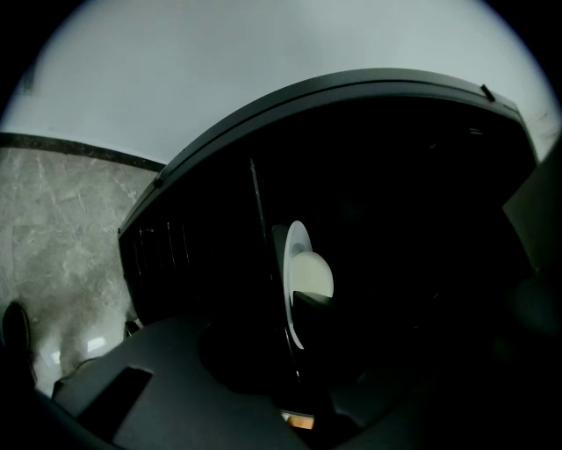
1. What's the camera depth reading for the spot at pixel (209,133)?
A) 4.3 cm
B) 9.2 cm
B)
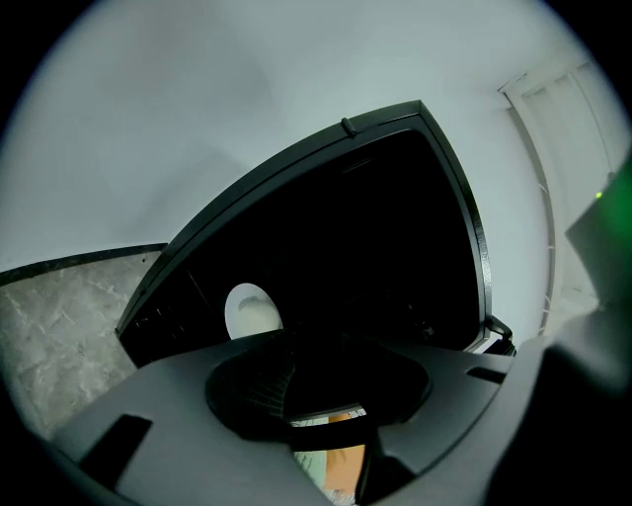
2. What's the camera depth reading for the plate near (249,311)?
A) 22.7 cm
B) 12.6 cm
A)
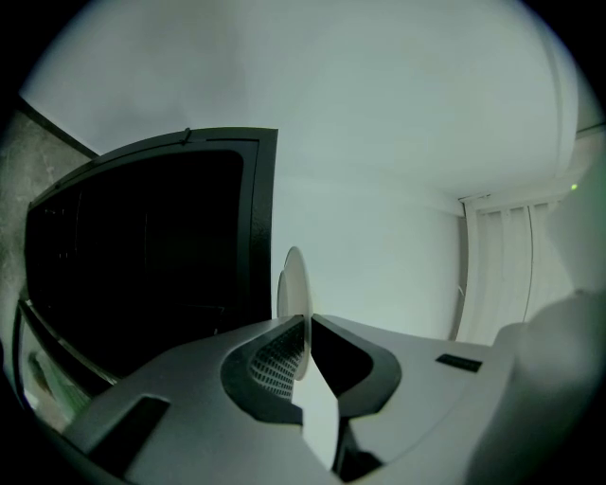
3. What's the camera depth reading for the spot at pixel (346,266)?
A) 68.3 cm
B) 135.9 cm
A)
